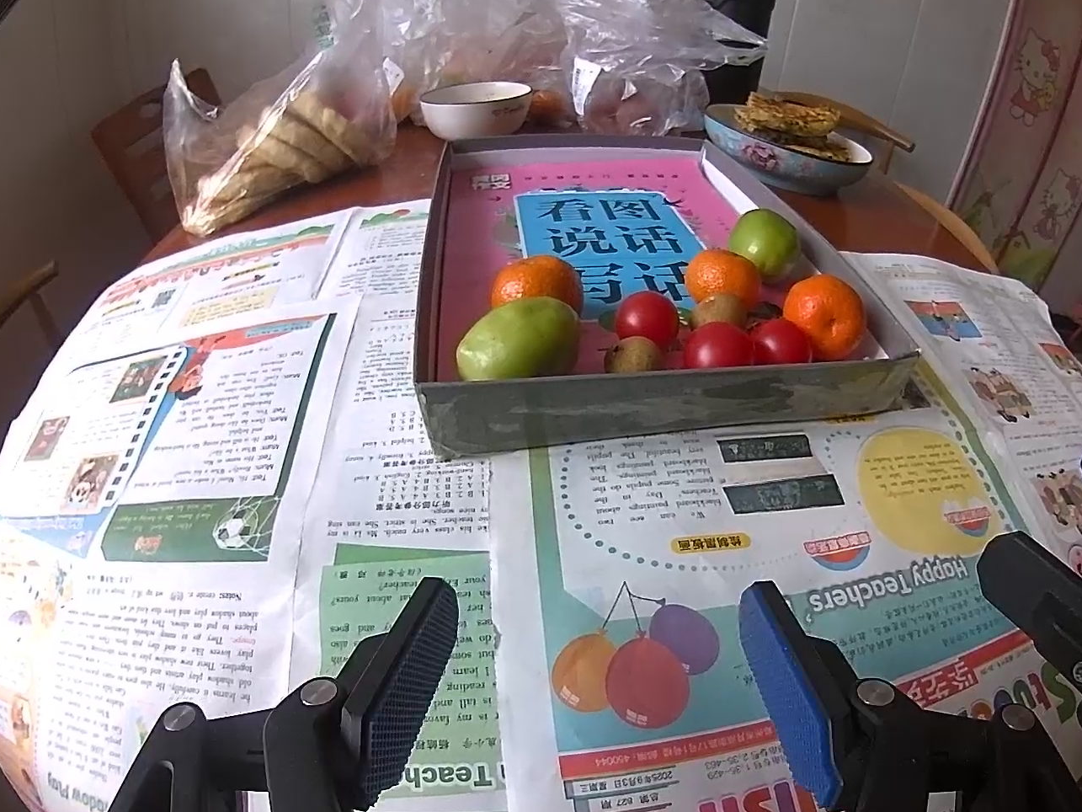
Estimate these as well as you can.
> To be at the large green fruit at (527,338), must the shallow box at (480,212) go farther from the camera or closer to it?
closer
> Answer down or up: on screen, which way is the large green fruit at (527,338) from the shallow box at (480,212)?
down
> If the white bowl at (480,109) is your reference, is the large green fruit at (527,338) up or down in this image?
down
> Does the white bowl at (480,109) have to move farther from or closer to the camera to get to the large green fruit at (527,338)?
closer
